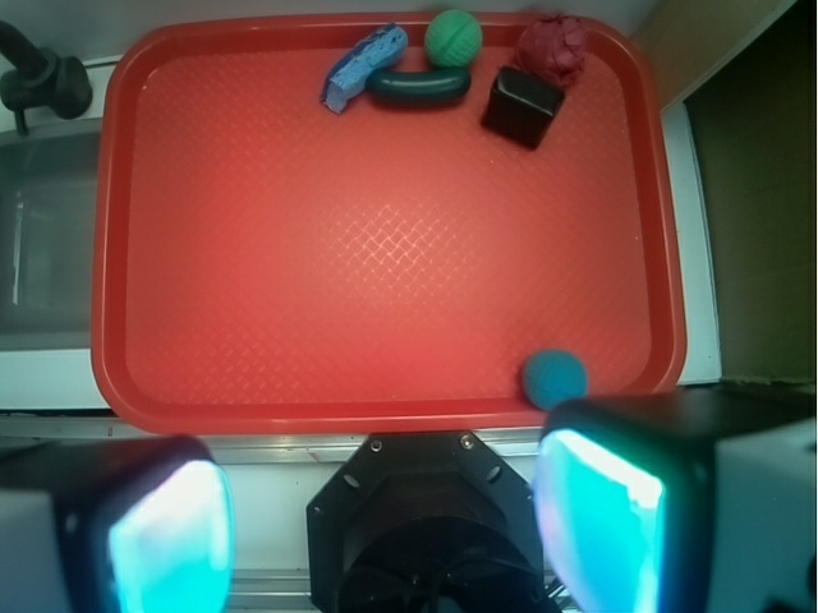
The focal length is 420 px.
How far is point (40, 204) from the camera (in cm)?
30.5
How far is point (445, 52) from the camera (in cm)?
28.6
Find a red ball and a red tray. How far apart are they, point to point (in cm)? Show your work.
Red ball: at (552, 47), depth ≈ 27.6 cm
Red tray: at (385, 397), depth ≈ 28.8 cm
Gap across the image ≈ 26.5 cm
Depth gap = 28.8 - 27.6 = 1.2 cm
Total distance = √(gap across the image² + depth gap²) = √(26.5² + 1.2²) = 26.5 cm
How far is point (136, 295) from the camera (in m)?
0.289
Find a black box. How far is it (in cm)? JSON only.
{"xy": [523, 107], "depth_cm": 26.8}
